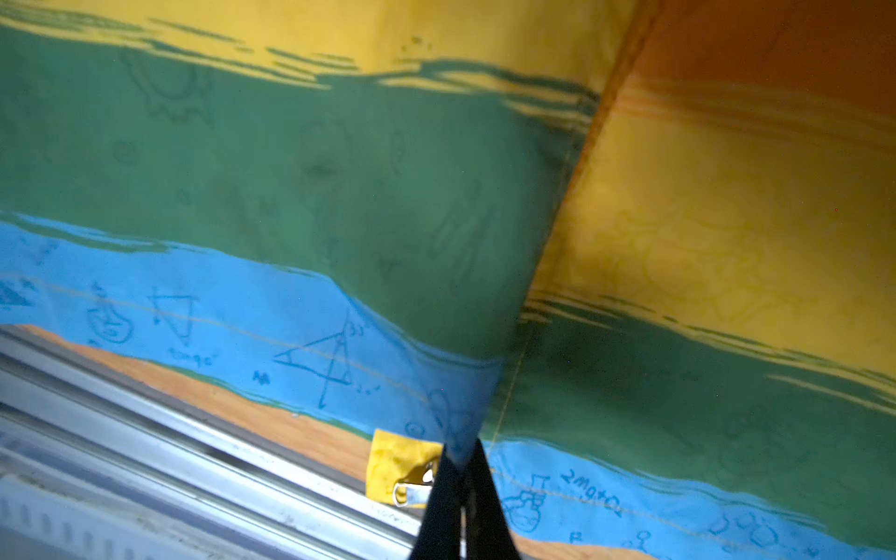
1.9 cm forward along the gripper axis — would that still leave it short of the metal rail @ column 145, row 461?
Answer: Yes
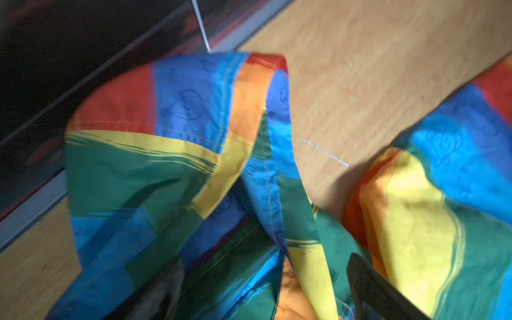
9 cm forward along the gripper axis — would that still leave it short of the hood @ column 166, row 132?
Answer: No
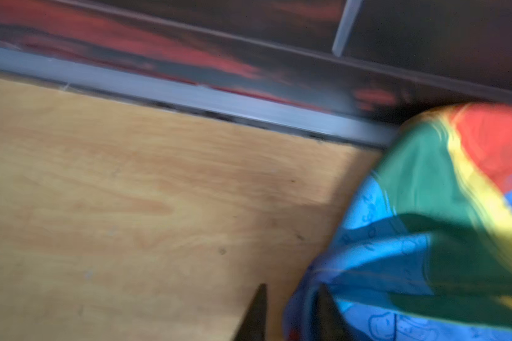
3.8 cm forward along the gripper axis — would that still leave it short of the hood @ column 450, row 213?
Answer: Yes
